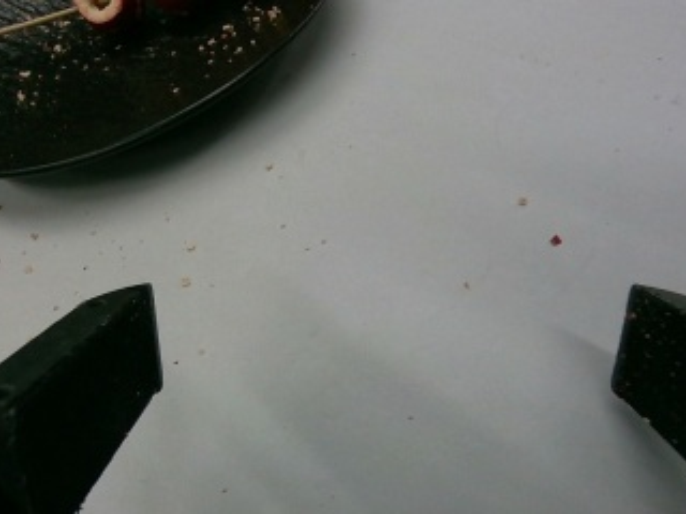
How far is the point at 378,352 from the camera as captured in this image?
0.117m

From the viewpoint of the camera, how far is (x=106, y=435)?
0.235 ft

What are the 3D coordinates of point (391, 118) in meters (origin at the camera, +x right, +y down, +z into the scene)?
(0.017, -0.049, 0.165)

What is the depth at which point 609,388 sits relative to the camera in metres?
0.100

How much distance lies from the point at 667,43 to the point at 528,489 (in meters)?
0.150

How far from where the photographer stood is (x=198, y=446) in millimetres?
114

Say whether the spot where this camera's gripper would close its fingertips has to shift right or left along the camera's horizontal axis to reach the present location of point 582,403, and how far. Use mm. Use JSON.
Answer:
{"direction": "right", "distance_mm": 43}

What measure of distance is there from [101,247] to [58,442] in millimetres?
116

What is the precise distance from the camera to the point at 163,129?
0.511 ft

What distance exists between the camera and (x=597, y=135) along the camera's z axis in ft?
0.456

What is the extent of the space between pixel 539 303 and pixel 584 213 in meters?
0.031

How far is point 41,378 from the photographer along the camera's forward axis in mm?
58

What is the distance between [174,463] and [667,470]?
10.7 cm

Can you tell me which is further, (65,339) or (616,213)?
(616,213)

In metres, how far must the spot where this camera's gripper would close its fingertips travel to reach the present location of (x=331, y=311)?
0.020

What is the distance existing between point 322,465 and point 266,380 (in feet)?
0.086

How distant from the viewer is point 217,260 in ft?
0.481

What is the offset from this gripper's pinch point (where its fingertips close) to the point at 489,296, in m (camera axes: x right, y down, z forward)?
(0.029, 0.004, 0.006)

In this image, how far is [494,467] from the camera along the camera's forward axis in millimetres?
97

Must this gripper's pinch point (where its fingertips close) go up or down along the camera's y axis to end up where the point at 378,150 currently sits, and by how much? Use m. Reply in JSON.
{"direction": "up", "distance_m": 0.042}

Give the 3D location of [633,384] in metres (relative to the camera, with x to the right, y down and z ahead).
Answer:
(0.050, 0.022, 0.080)

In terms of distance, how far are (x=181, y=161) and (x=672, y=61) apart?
0.568 ft

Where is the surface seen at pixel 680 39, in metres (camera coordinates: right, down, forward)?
(0.112, -0.072, 0.153)

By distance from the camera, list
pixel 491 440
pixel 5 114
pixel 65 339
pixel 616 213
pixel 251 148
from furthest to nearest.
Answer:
pixel 5 114 → pixel 251 148 → pixel 616 213 → pixel 491 440 → pixel 65 339

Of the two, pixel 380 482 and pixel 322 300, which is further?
pixel 322 300

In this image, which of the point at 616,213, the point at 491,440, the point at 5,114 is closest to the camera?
the point at 491,440

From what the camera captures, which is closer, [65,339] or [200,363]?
[65,339]
